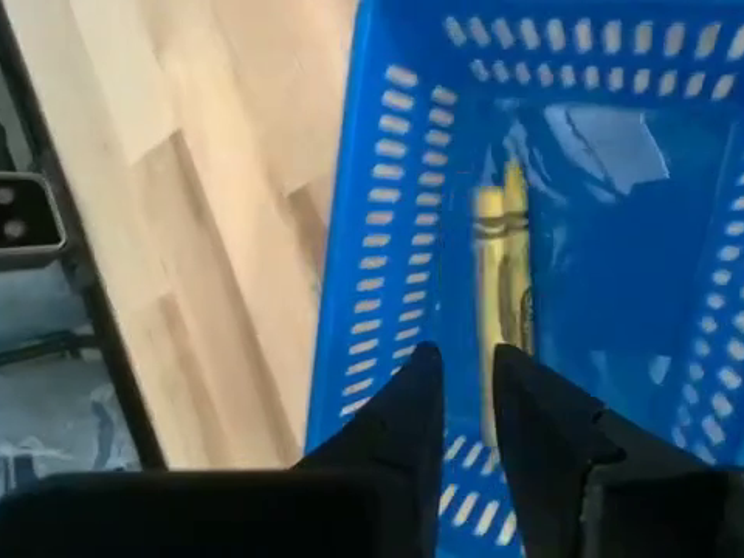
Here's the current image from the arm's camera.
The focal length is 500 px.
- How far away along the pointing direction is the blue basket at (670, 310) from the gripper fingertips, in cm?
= 5.1
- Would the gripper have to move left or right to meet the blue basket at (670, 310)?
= right
